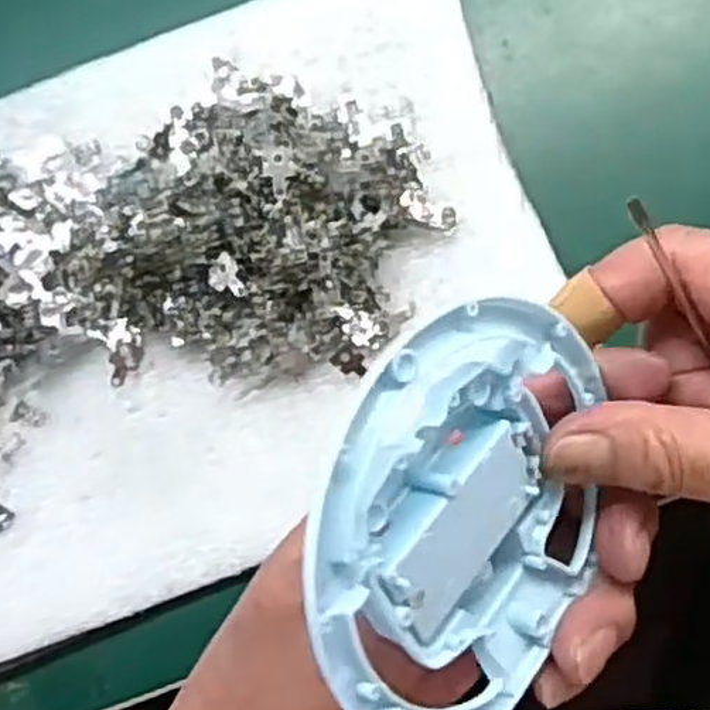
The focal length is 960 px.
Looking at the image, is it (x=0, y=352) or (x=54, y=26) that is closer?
(x=0, y=352)

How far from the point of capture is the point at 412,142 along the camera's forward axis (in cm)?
34.4

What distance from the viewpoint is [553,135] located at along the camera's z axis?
1.147 feet

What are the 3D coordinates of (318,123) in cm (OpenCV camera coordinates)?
(-1.1, -7.9, 34.4)

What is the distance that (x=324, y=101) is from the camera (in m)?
0.350

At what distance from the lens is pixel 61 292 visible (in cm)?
35.0

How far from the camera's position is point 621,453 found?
0.230 metres

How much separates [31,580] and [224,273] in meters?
0.127

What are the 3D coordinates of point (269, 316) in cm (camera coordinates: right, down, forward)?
(-2.8, -1.2, 33.5)

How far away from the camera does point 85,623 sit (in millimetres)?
342

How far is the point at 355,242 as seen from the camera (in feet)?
1.090

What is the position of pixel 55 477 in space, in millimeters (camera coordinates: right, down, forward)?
(-104, 44, 353)

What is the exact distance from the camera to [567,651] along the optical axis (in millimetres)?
235

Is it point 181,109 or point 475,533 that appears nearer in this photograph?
point 475,533

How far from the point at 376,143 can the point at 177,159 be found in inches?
2.74

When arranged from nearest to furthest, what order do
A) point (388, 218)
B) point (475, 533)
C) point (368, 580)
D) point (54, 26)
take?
1. point (368, 580)
2. point (475, 533)
3. point (388, 218)
4. point (54, 26)

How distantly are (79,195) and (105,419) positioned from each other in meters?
0.079

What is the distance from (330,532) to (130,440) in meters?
0.178

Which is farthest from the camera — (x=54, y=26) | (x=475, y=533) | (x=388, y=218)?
(x=54, y=26)

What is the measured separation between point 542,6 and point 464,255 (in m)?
0.100

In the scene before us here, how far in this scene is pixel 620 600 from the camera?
24.4 centimetres

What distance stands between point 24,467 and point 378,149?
16.6 centimetres
